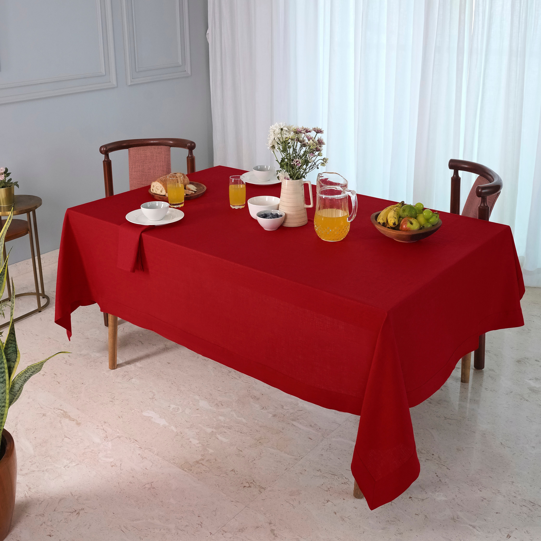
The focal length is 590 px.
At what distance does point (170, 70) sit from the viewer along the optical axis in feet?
14.0

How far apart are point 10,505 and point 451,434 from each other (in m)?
1.53

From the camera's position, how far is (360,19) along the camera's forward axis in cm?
357

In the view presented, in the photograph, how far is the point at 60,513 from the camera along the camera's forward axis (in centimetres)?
189

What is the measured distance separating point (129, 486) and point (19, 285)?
1.89 metres

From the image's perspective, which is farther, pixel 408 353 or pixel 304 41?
pixel 304 41

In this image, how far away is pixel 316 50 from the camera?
3869 mm

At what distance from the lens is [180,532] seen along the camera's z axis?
5.94 feet

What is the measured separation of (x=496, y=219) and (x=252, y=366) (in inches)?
81.7

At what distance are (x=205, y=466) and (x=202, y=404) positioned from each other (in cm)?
37

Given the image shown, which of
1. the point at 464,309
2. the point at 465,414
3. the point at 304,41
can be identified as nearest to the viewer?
the point at 464,309

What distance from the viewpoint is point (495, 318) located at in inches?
84.4

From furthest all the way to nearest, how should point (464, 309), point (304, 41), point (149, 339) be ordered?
1. point (304, 41)
2. point (149, 339)
3. point (464, 309)

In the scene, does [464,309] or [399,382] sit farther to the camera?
[464,309]

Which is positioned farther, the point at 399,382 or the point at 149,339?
the point at 149,339

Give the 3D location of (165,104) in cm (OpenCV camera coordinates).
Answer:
(-77, -122, 430)

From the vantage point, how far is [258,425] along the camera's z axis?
89.9 inches

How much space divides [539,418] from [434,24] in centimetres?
220

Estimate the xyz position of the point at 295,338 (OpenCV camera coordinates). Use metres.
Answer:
(0.08, 0.21, 1.81)

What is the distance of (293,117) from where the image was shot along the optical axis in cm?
414

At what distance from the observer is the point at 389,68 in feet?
11.7

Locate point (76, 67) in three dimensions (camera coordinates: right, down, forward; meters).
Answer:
(-1.21, -1.26, 3.64)

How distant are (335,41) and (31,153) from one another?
2001 mm
